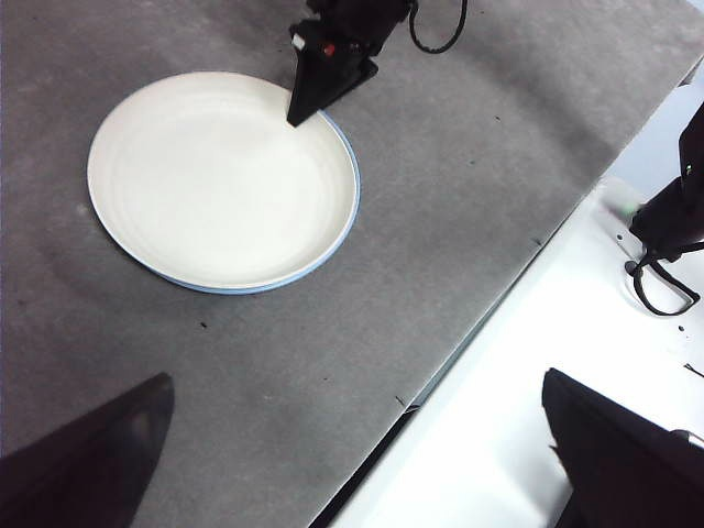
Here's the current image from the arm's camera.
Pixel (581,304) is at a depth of 0.463 m.
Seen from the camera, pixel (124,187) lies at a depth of 0.401 m.
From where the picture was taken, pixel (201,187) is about 0.424 m away.
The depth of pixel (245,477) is 0.332 m.
